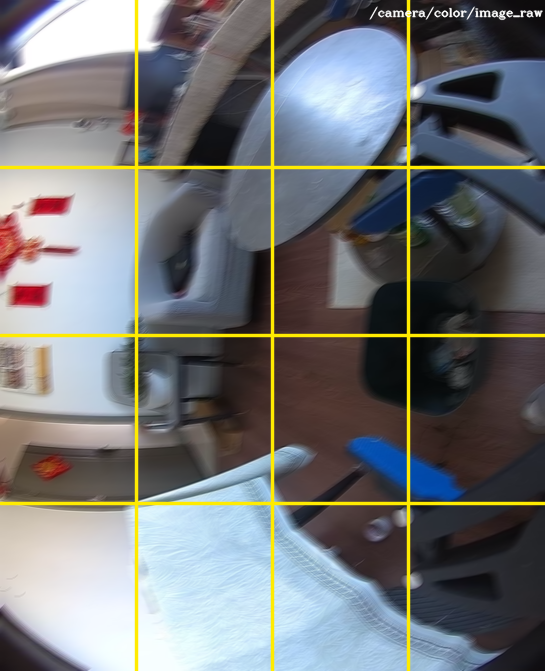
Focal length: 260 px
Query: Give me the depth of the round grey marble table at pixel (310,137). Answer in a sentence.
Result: Its depth is about 27.0 centimetres.
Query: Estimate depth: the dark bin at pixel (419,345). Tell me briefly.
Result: 60.1 centimetres from the camera.
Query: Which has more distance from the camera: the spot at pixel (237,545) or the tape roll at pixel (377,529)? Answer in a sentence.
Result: The tape roll at pixel (377,529) is further away.
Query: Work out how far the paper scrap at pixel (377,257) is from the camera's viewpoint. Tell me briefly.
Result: About 62.9 centimetres from the camera.
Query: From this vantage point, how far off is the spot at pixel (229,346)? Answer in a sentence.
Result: It's roughly 173.6 centimetres from the lens.
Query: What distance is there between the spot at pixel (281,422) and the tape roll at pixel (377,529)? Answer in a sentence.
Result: It's about 68.0 centimetres.
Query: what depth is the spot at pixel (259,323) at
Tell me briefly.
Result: Maybe 140.6 centimetres.
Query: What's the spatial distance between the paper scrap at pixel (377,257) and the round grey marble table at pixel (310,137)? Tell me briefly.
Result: Best guess: 42.6 centimetres.
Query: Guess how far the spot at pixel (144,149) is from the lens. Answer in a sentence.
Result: The spot at pixel (144,149) sits about 127.5 centimetres away.
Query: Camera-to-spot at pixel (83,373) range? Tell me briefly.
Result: Around 134.5 centimetres.
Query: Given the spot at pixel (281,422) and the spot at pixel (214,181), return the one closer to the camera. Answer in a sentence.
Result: The spot at pixel (281,422) is nearer.
